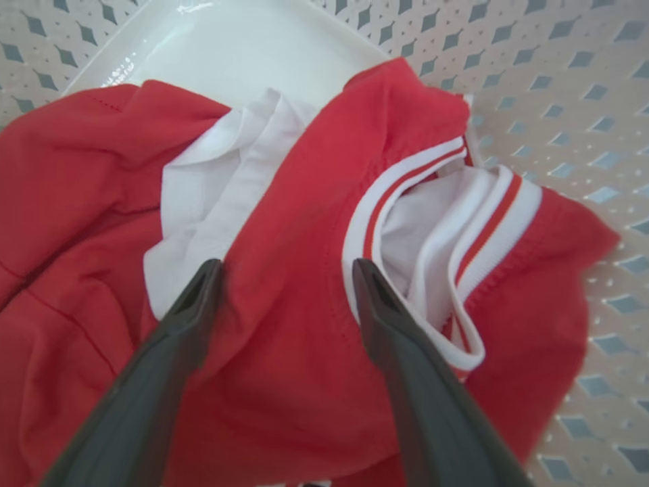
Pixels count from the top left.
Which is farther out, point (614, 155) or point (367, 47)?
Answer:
Point (367, 47)
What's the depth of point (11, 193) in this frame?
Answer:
Around 106 millimeters
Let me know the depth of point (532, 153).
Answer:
Around 131 millimeters
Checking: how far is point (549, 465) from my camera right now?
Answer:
Around 89 millimeters
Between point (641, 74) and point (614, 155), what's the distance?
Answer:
Around 23 millimeters
